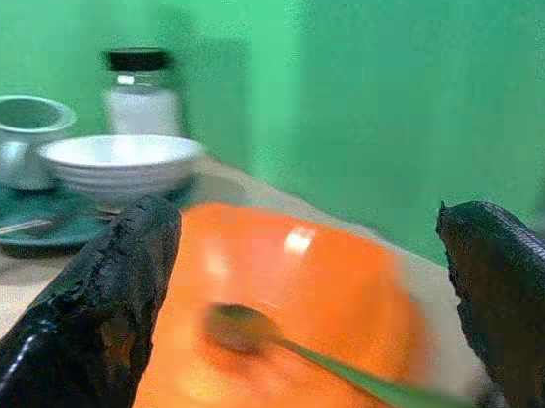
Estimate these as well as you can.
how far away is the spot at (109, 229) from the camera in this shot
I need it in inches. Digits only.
3.0
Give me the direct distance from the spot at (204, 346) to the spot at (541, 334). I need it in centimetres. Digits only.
22.4
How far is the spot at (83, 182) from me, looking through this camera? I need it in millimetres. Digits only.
369
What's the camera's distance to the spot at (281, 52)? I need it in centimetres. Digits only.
43.4
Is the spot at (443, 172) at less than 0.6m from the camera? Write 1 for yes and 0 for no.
1
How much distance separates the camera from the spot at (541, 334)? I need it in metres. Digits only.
0.065
